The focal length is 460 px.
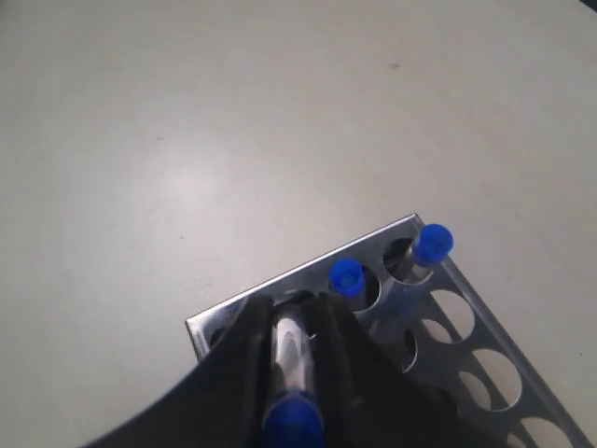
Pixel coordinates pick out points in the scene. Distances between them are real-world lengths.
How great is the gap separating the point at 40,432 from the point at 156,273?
0.101m

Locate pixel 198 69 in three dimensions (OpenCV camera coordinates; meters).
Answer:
(-0.088, -0.119, 0.409)

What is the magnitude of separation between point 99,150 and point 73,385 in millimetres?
177

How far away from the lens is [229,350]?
0.087 m

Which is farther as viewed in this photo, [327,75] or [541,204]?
[327,75]

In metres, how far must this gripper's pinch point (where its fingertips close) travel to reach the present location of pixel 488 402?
0.084

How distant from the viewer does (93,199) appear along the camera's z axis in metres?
0.332

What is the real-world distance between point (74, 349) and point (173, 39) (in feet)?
0.959

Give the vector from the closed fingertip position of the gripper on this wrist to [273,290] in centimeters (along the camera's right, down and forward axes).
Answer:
(-0.9, 0.2, 6.0)

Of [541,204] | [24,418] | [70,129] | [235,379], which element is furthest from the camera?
[70,129]

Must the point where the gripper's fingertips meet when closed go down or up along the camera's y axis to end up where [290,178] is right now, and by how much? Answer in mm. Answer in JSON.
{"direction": "up", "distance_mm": 50}

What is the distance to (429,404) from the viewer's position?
2.80 inches

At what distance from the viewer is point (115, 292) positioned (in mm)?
287

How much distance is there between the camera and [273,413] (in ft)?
0.272

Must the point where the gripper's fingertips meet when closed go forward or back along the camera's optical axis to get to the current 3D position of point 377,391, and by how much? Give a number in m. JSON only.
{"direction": "back", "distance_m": 0.046}

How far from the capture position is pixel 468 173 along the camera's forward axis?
0.318 m

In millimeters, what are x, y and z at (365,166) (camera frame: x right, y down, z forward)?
(48, -27, 329)

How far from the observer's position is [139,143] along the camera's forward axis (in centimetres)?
36.1

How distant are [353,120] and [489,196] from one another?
115mm

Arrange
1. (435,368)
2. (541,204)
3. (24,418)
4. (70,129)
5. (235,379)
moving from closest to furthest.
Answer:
(235,379) < (435,368) < (24,418) < (541,204) < (70,129)

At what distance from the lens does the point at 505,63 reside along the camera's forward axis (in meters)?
0.378

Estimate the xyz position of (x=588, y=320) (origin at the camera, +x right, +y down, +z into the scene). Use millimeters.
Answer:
(159, 64, 254)

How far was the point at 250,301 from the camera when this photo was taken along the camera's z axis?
0.110m

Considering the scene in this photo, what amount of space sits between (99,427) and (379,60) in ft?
1.091

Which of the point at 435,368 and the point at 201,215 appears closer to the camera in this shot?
the point at 435,368

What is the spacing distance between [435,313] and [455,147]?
18.8 centimetres

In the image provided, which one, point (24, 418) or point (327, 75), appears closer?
point (24, 418)
